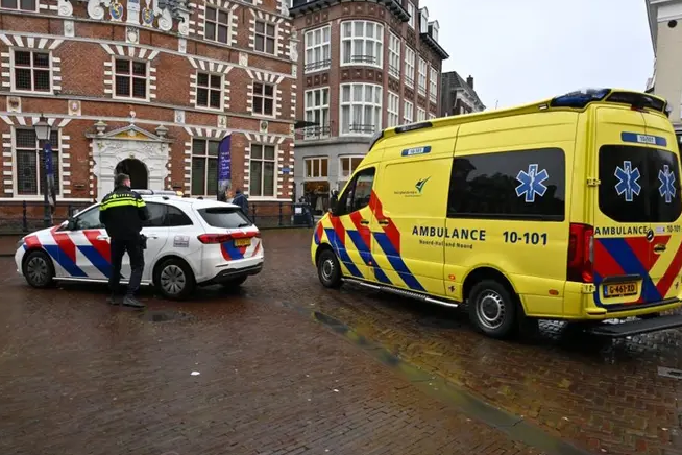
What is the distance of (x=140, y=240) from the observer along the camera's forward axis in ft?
24.2

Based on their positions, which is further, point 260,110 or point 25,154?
point 260,110

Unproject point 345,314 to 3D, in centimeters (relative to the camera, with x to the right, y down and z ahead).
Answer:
(6, 125, 741)

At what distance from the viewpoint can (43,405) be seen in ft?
13.0

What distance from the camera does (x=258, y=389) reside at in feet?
14.5

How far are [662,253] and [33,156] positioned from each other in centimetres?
2210

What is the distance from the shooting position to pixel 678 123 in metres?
16.4

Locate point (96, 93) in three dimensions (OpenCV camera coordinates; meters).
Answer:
(-10.27, -5.63, 21.30)

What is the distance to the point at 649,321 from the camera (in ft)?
18.8

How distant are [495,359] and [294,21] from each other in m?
35.2

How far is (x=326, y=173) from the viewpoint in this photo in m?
34.9

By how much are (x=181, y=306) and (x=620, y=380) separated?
18.6 feet

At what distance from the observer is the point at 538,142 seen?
5.64 m

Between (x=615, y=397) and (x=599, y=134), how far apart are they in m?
2.52

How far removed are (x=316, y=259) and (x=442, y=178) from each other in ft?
11.6

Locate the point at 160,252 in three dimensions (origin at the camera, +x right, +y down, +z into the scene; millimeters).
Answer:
(-2816, 381, 7916)

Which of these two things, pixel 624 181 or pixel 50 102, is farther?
pixel 50 102

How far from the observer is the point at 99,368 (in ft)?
15.8

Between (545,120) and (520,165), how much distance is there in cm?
54

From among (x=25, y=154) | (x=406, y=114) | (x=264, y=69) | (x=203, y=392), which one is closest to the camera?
(x=203, y=392)

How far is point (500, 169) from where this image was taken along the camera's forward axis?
6.09 metres

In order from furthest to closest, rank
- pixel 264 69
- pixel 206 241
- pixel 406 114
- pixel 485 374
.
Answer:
pixel 406 114
pixel 264 69
pixel 206 241
pixel 485 374
